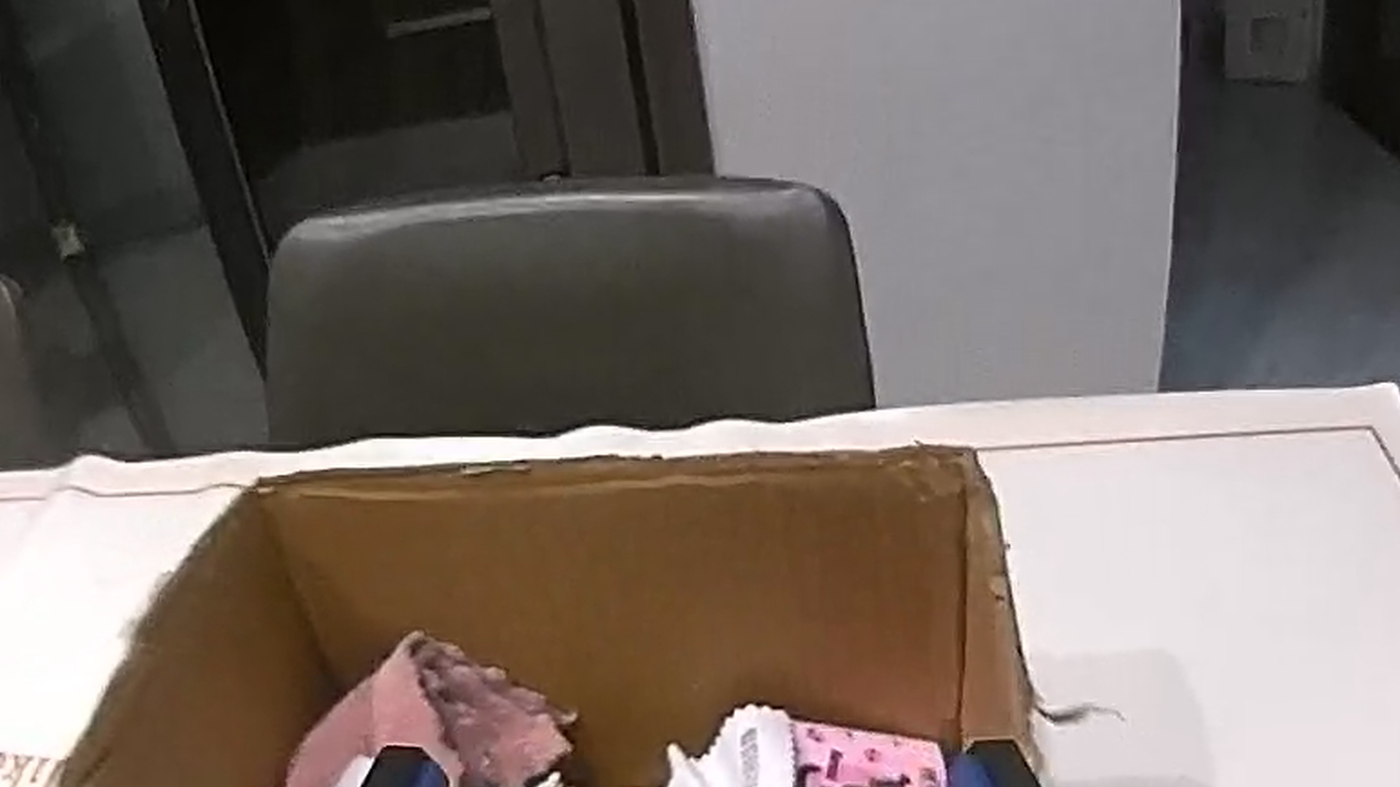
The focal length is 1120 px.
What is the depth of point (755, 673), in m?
0.359
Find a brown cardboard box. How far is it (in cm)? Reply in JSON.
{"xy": [833, 586], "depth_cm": 33.4}
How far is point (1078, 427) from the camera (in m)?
0.552
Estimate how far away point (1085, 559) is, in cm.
47.6
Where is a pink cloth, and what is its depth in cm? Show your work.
Position in the image: (428, 693)
Endpoints: (296, 750), (550, 704)
Size in the image = sqrt((550 - 296)^2 + (750 - 704)^2) = 258 px
Real size ≈ 8.8 cm
Depth = focal length * real size / size in the image = 1120 * 8.8 / 258 = 38.2 cm
